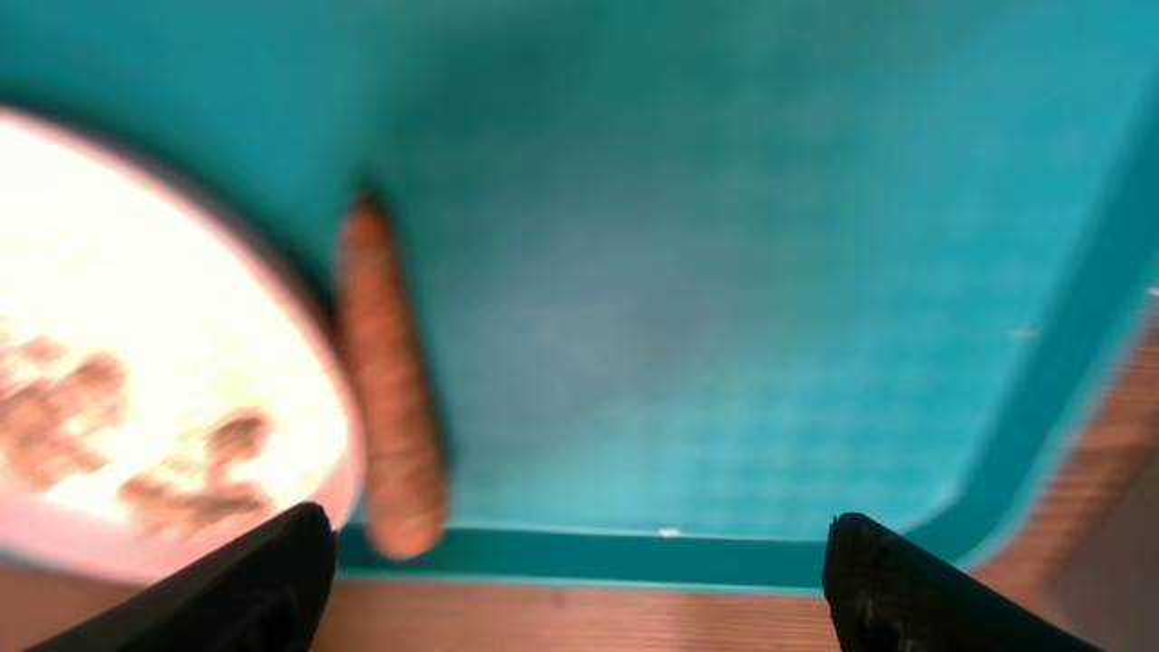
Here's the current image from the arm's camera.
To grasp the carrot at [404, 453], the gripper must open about 2.0 centimetres.
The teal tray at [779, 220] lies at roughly 15.7 centimetres from the camera.
